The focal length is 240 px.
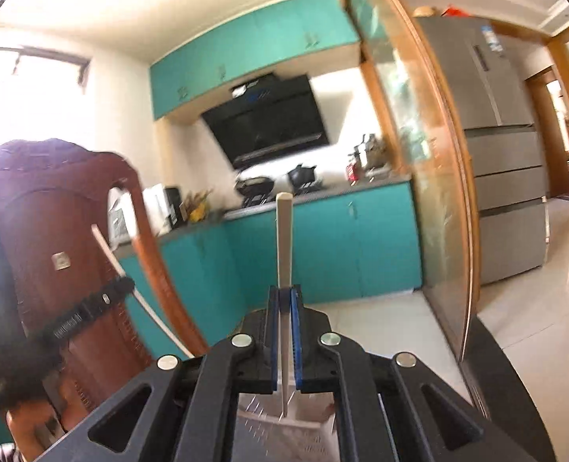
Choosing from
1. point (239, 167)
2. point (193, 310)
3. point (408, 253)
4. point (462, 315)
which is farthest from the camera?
point (239, 167)

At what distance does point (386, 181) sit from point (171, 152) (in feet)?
5.659

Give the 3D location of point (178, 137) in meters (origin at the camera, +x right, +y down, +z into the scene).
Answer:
(-1.003, -0.889, 2.044)

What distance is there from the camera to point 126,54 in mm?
1422

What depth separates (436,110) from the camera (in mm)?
661

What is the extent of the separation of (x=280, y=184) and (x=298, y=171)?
1.014ft

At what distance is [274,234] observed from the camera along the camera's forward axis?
1585 millimetres

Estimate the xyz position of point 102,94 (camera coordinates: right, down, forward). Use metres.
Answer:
(-1.394, -1.045, 1.247)

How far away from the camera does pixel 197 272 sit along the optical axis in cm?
129.2

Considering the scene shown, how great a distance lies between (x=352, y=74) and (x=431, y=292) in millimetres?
1788

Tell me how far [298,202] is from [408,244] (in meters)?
0.738

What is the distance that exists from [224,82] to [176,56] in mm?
681

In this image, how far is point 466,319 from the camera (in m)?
0.681

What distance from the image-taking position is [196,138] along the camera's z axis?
6.996 feet

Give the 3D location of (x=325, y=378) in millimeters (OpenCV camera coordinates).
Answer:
(12, 45, 64)

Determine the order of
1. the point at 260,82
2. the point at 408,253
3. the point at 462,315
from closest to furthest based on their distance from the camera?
the point at 462,315 → the point at 408,253 → the point at 260,82

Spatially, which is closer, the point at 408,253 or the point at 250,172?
the point at 408,253

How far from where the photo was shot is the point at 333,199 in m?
1.443

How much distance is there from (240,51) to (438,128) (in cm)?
154.3

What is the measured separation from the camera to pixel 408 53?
69.2 centimetres

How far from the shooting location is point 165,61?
1.646m

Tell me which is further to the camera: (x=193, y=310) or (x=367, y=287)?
(x=367, y=287)

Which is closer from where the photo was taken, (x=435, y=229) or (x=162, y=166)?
(x=435, y=229)
